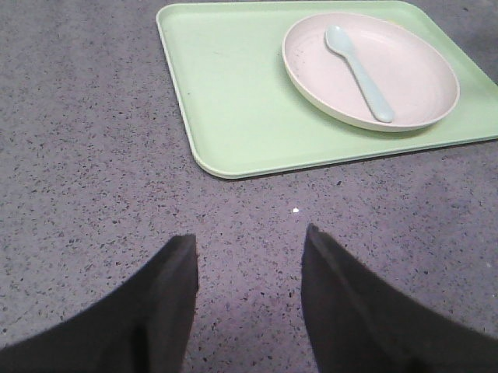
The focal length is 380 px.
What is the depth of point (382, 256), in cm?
30.7
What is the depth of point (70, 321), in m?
0.071
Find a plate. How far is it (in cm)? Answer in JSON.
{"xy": [414, 77], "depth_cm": 45.6}
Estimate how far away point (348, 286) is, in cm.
8.4
